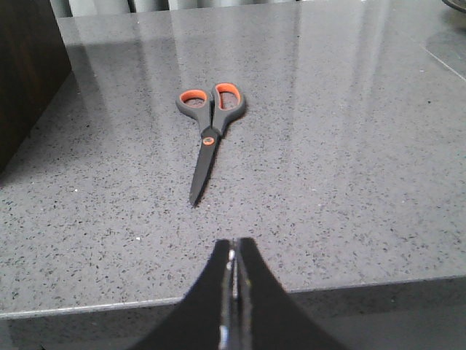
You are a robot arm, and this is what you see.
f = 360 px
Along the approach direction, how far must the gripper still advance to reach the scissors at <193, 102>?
~32.2 centimeters.

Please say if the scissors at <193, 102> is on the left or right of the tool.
Left.

